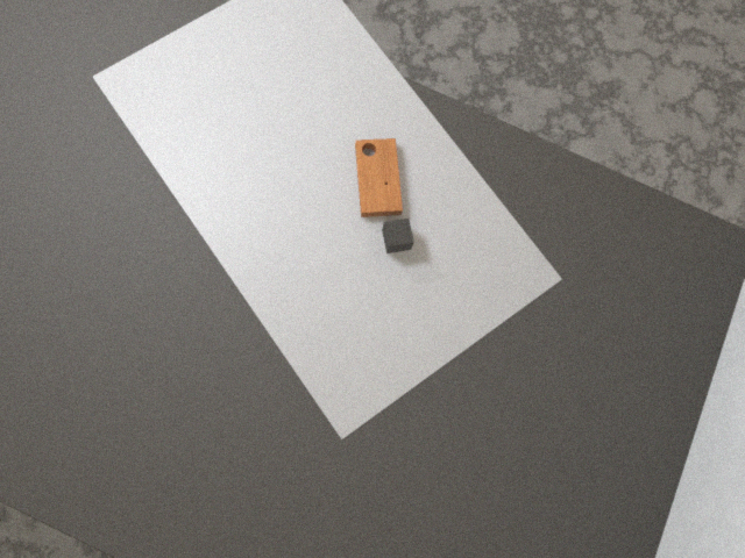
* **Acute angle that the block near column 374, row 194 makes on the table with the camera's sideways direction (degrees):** 85
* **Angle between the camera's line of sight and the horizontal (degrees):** 75
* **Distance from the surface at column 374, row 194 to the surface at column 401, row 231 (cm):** 8
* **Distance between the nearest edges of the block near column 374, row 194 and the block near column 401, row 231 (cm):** 2
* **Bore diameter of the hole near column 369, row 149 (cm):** 2
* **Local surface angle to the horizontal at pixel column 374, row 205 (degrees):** 1
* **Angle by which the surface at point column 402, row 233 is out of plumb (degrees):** 90
